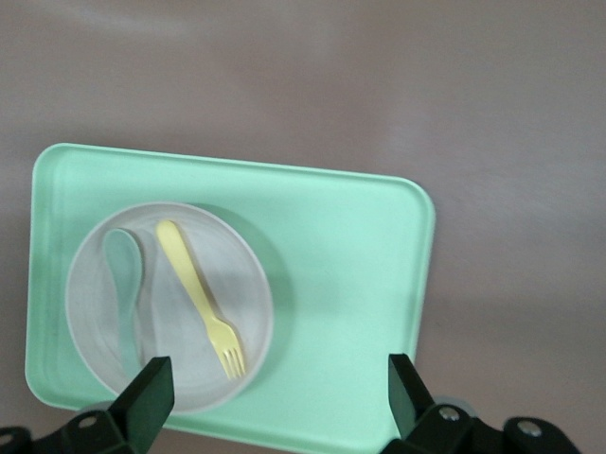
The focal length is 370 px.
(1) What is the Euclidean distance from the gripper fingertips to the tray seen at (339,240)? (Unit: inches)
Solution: Looks like 7.1 inches.
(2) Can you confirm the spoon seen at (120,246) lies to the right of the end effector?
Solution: nope
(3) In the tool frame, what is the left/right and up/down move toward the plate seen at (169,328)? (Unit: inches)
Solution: The gripper should go 4.7 inches left and 2.3 inches down.
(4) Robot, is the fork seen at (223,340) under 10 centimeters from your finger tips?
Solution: nope
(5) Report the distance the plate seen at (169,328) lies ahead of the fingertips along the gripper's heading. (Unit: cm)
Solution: Roughly 18.7 centimeters.
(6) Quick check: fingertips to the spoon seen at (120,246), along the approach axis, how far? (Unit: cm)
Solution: Looks like 18.4 centimeters.
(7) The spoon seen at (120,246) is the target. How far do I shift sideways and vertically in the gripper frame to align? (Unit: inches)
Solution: The in-plane displacement from the gripper axis to the spoon seen at (120,246) amounts to 6.3 inches left and 0.9 inches up.
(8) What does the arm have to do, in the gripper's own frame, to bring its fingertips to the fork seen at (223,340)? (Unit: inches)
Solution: In the end effector's own frame, reaching the fork seen at (223,340) takes a move of 2.5 inches left, 2.6 inches down and 6.8 inches forward.
